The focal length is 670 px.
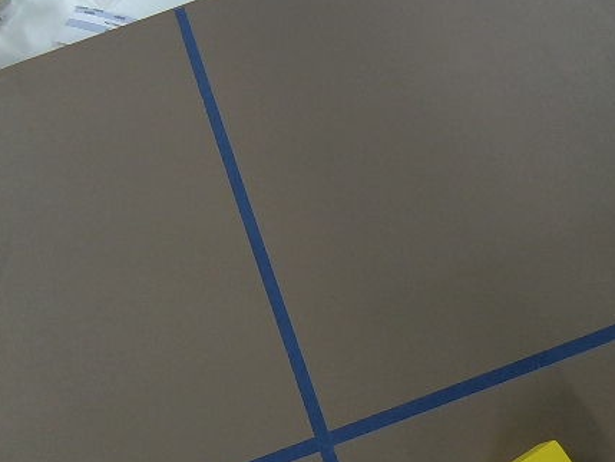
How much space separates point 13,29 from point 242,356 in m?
0.483

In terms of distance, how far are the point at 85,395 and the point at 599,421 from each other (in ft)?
1.208

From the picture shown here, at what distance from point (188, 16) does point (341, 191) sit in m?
0.226

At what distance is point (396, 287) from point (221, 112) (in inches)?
8.35

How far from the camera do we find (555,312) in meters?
0.483

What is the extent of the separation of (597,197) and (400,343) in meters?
0.189

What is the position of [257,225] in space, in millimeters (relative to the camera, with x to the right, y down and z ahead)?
(-40, -4, 530)

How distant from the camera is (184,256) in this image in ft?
1.732

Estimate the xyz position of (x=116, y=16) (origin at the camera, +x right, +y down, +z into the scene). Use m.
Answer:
(-0.207, -0.233, 0.723)

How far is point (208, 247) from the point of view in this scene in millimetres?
528

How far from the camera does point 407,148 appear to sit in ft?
1.767

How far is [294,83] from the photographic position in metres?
0.571

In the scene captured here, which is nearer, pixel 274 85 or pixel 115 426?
pixel 115 426

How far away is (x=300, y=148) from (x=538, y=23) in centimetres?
23.0

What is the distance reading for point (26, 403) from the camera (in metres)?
0.501

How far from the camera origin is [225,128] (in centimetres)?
56.2

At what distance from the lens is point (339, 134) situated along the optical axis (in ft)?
1.803

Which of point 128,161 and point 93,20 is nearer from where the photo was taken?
point 128,161

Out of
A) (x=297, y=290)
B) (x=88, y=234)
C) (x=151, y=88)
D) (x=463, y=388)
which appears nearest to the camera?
(x=463, y=388)

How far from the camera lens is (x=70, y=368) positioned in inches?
19.95

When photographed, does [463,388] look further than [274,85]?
No

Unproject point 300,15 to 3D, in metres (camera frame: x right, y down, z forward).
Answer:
(-0.006, -0.193, 0.593)

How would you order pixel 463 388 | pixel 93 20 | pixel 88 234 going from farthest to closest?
pixel 93 20 > pixel 88 234 > pixel 463 388
